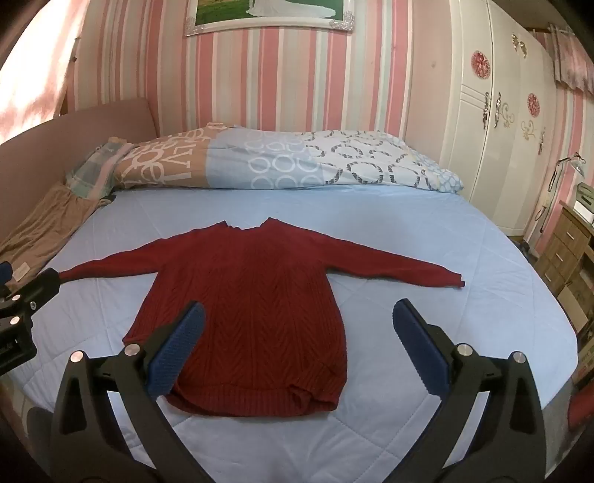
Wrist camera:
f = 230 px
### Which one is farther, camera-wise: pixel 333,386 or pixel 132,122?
Pixel 132,122.

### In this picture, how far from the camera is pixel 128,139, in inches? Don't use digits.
Forty-nine inches.

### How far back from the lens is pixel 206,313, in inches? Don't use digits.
Sixteen inches.

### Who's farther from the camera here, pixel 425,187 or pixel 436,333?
Pixel 425,187.

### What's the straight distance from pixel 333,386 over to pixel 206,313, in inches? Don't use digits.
Ten inches.

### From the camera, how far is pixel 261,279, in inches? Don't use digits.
Nineteen inches.

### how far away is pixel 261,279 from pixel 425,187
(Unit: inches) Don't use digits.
Thirty-seven inches.

